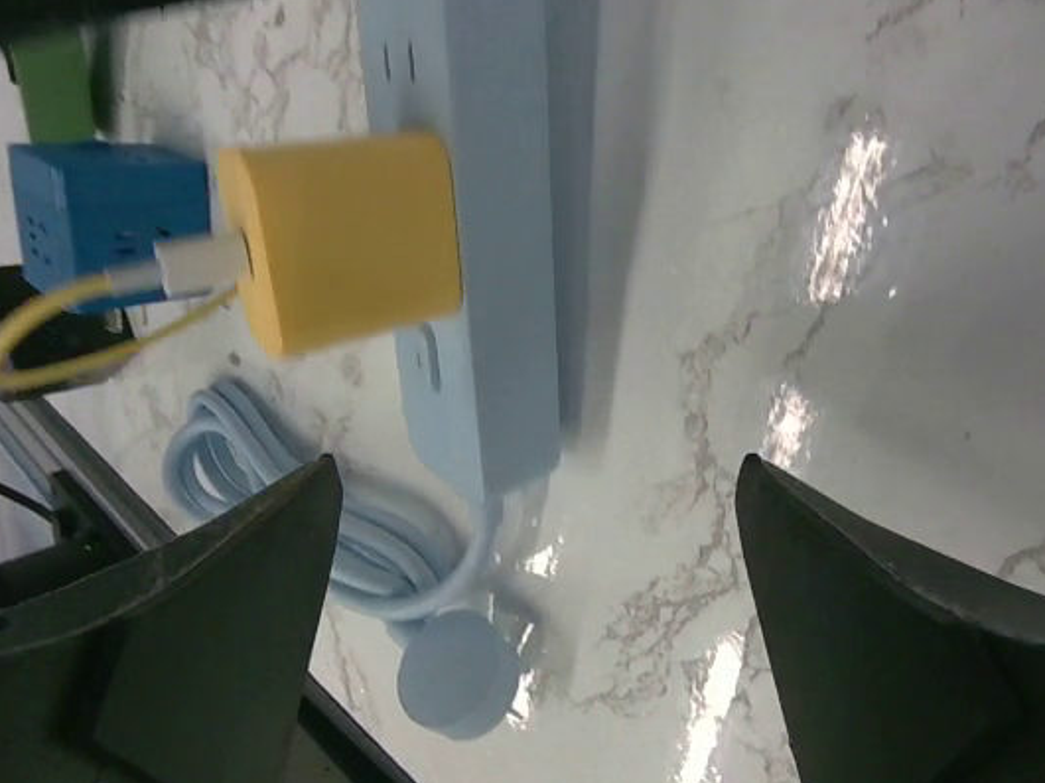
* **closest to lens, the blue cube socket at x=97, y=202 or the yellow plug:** the yellow plug
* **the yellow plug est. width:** 1.7 in
